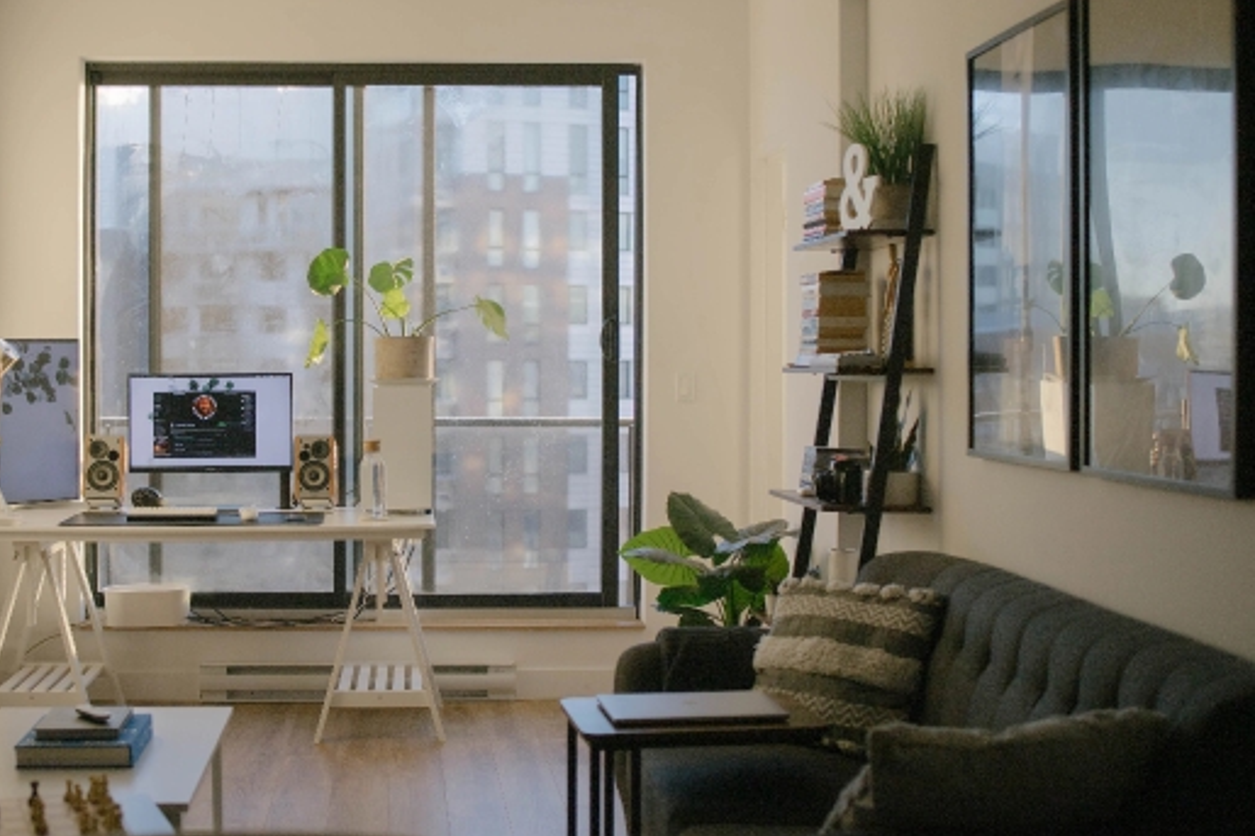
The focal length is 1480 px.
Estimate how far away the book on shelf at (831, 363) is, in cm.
406.2
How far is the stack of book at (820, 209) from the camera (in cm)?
423.8
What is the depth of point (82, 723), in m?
3.344
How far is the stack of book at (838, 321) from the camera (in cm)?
420.7
